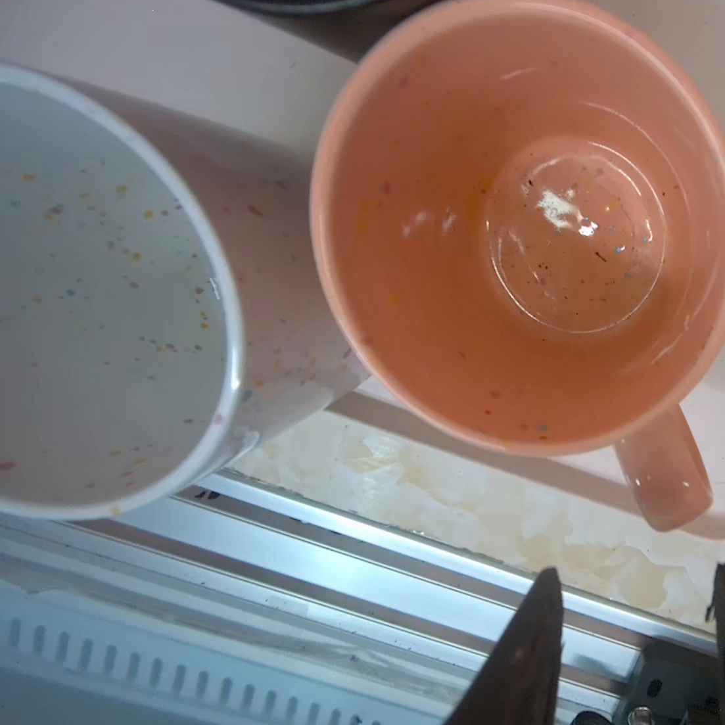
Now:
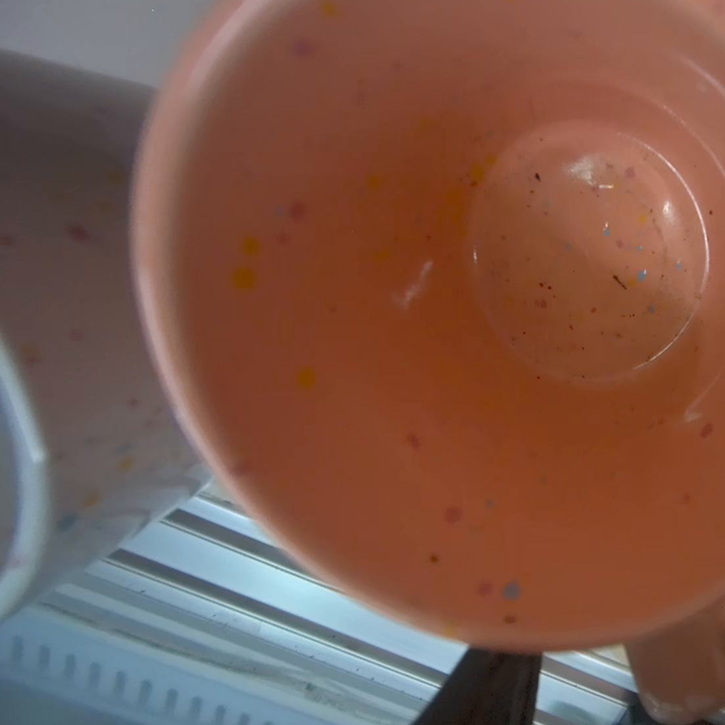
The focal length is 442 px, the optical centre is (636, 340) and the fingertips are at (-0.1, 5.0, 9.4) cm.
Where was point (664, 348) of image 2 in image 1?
[639, 304]
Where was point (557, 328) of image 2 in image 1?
[555, 300]
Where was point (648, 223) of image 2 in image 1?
[617, 209]
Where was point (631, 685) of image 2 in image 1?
[639, 626]
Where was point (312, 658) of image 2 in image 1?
[354, 633]
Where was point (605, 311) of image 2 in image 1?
[591, 282]
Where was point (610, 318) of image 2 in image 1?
[596, 287]
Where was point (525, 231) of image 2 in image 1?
[523, 226]
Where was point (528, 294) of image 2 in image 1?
[530, 275]
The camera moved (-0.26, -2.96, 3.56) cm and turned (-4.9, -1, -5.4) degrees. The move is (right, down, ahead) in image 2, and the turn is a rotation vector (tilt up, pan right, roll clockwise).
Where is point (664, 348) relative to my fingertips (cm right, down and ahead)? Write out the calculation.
Match in image 1: (639, 304)
Lens distortion: small
Corrected for the turn = (639, 304) rotated by (4.9, 1, 5.4) degrees = (652, 266)
Disparity in y = 266 - 348 = -82 px
Pixels from centre = 266 - 340 = -74 px
Depth = (focal length * move down - pixels from centre * move ahead) / disparity = (442 * (-2.96) - (-74) * 3.56) / (-82) = (-1308.32 - (-263.44)) / (-82) = -1044.88 / (-82) = 12.7 cm
Right of the camera = (x - centre x) * depth / focal length = (664 - 636) * 12.7 / 442 = 0.8 cm
Down from the camera = (y - centre y) * depth / focal length = (348 - 340) * 12.7 / 442 = 0.2 cm
From the fingertips = (right, down, depth) - fingertips = (0.8, 0.2, 12.7) - (-0.1, 5.0, 9.4) = (0.9, -4.8, 3.3) cm
If I closed now, would that point be between the fingertips? no
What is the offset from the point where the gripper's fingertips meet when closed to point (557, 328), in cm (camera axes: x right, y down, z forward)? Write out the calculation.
Match in image 1: (555, 300)
Lens distortion: small
Corrected for the turn = (555, 300) rotated by (4.9, 1, 5.4) degrees = (568, 255)
Disparity in y = 255 - 328 = -73 px
Pixels from centre = 255 - 340 = -85 px
Depth = (focal length * move down - pixels from centre * move ahead) / disparity = (442 * (-2.96) - (-85) * 3.56) / (-73) = (-1308.32 - (-302.6)) / (-73) = -1005.72 / (-73) = 13.8 cm
Right of the camera = (x - centre x) * depth / focal length = (557 - 636) * 13.8 / 442 = -2.5 cm
Down from the camera = (y - centre y) * depth / focal length = (328 - 340) * 13.8 / 442 = -0.4 cm
From the fingertips = (right, down, depth) - fingertips = (-2.5, -0.4, 13.8) - (-0.1, 5.0, 9.4) = (-2.4, -5.4, 4.4) cm
If I closed now, would that point be between the fingertips? no
